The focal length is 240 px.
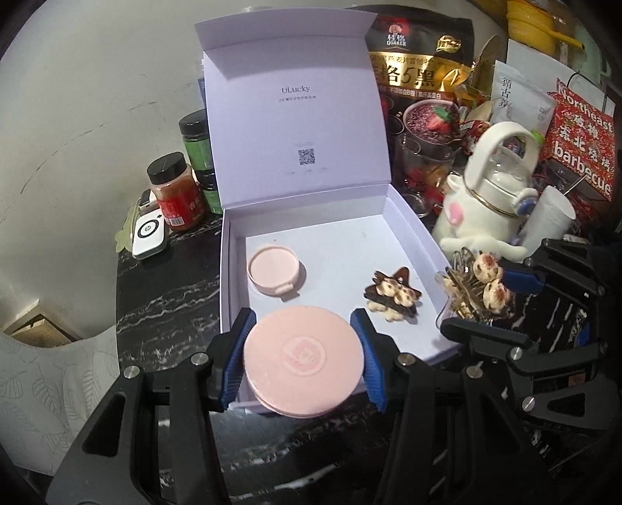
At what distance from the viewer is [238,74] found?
23.1 centimetres

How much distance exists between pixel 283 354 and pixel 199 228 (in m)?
0.310

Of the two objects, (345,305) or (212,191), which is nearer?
(345,305)

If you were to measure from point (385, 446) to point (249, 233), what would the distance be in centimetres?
29.8

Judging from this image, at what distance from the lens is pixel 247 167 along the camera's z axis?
268 millimetres

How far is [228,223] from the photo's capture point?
0.286m

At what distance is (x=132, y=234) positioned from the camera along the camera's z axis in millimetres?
330

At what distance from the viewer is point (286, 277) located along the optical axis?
25.5cm

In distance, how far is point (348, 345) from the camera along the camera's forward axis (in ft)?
0.303

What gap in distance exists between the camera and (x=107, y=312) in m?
0.507

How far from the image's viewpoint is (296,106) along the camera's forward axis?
10.02 inches

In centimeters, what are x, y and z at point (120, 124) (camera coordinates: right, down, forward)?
(-32.1, -21.7, 28.3)

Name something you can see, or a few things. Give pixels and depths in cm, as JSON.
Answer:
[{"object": "black marble table", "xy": [163, 280], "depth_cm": 28.4}, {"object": "open lavender gift box", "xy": [229, 272], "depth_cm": 24.4}]

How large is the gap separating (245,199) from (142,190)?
0.275 m

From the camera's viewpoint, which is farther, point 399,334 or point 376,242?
point 376,242

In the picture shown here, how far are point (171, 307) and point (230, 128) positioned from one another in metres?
0.230

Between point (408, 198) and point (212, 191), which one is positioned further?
point (408, 198)

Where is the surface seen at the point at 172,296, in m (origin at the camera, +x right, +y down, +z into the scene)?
(-0.166, 0.061, 0.267)
